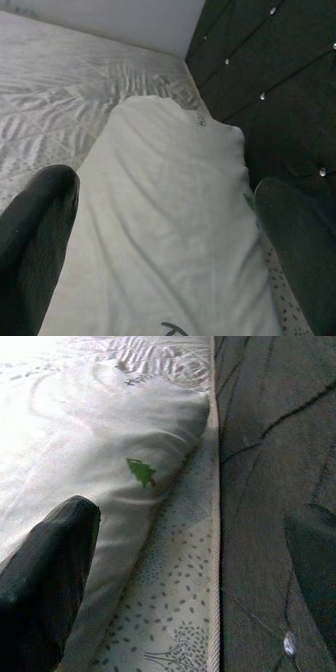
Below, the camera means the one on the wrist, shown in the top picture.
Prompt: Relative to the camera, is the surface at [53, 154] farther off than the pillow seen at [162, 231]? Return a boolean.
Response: True

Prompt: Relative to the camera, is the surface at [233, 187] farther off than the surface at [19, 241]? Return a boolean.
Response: True

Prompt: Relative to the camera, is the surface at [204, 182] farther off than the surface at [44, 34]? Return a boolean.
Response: False

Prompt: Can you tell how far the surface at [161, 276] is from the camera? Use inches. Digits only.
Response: 12.3

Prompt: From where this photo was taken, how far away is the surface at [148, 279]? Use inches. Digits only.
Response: 12.0

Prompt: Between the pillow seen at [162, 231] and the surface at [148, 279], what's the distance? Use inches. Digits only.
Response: 2.5

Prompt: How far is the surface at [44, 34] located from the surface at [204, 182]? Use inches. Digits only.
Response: 39.3

